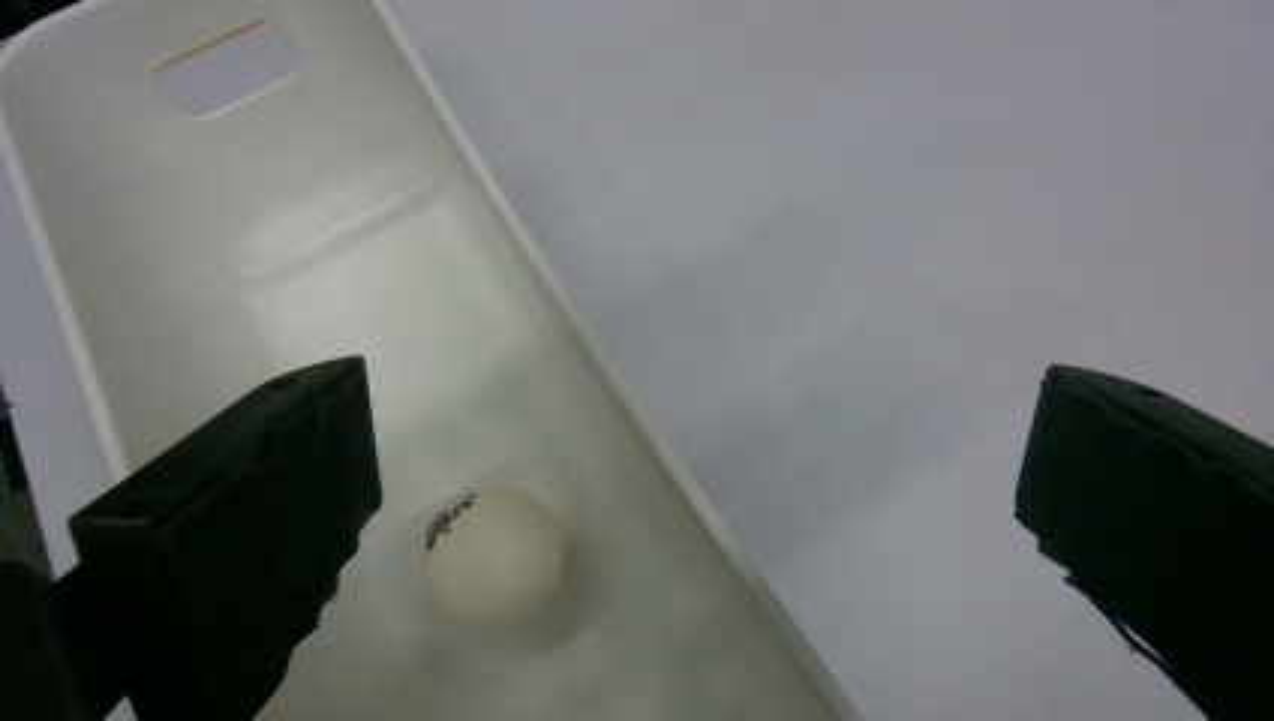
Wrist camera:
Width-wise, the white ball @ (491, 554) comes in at 4 centimeters.
